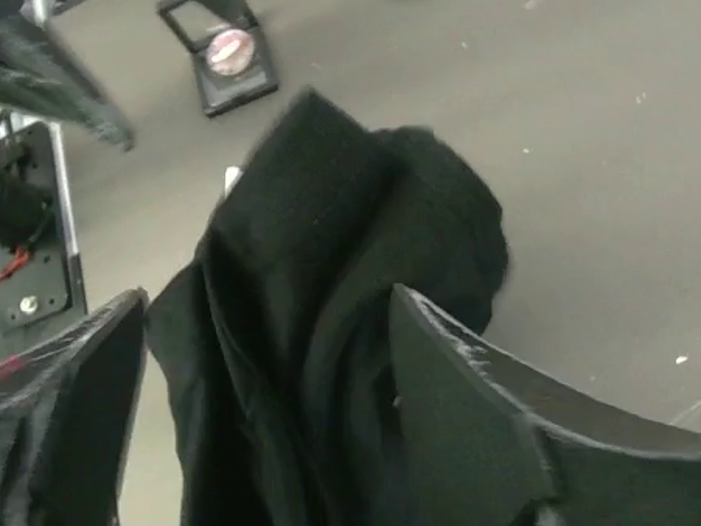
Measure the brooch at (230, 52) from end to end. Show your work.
True span ≈ 4.5 cm
Opposite edges: (215, 71), (247, 33)
Span in the image = √((247 - 215)² + (71 - 33)²) = 50 px
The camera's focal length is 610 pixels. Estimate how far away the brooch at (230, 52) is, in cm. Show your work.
Distance = focal length · true span / span in the image = 610 · 4.5 / 50 = 54.9 cm
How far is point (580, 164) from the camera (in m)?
0.429
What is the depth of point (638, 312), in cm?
38.7
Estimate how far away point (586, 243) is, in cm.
41.0
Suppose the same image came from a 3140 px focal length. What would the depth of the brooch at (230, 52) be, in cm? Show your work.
Distance = focal length · true span / span in the image = 3140 · 4.5 / 50 = 282.6 cm
